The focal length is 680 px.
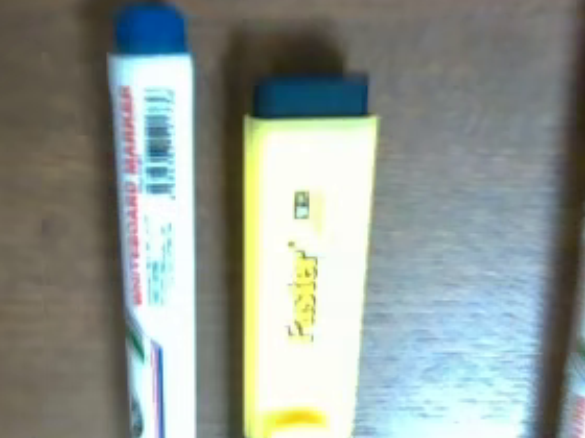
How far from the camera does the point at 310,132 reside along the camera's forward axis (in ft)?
0.440

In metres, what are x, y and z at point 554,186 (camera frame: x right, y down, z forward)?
(0.056, -0.007, 0.161)

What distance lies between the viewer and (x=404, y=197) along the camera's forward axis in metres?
0.156

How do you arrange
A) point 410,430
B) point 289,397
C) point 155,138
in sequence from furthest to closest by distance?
point 410,430 > point 289,397 > point 155,138

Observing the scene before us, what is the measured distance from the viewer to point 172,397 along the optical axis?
0.481 ft

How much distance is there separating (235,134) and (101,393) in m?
0.071

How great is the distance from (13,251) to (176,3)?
0.214 feet

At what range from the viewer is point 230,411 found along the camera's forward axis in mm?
166

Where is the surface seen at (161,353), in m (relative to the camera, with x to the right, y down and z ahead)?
(-0.028, 0.029, 0.143)

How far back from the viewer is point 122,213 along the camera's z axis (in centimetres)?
13.6

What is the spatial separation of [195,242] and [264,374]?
33 mm

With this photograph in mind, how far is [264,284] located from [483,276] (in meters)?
0.054

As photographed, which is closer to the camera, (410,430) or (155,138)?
(155,138)

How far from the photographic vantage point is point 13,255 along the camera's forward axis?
0.481 ft

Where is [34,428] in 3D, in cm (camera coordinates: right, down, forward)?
(-6.4, 5.3, 15.9)

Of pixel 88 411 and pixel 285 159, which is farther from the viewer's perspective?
pixel 88 411

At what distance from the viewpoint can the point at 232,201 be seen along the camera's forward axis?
0.151 metres

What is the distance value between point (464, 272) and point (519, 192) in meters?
0.021

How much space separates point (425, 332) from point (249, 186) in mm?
59

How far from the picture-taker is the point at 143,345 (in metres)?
0.142

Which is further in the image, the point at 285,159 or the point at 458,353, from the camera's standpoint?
the point at 458,353

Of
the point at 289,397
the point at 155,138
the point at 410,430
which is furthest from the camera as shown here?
the point at 410,430

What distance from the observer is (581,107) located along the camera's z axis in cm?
15.7
